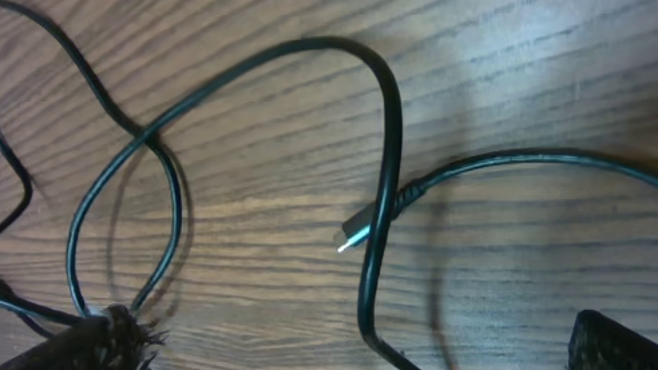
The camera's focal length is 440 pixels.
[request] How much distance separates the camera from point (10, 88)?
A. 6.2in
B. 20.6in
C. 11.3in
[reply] C
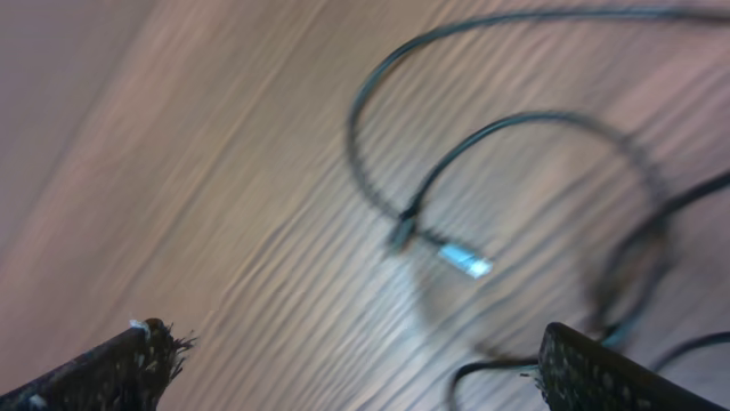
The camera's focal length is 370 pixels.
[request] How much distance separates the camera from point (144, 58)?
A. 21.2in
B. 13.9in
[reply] B
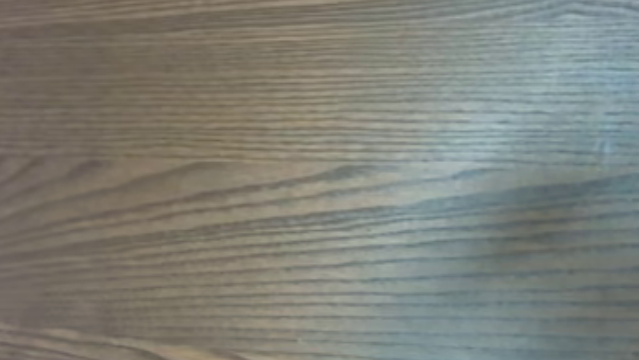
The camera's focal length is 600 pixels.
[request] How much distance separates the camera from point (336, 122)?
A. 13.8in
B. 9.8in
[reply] A
